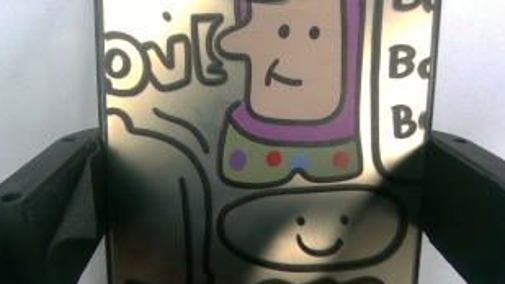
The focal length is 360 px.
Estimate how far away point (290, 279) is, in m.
0.081
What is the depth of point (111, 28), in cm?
7.4
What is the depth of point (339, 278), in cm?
8.1
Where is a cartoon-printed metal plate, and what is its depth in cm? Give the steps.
Location: (267, 92)
Edge pixels: (108, 169), (420, 169)
Size in pixels = 420 - 108 = 312 px
Actual size ~ 7.0 cm
Depth = focal length * actual size / size in pixels = 360 * 7.0 / 312 = 8.1 cm
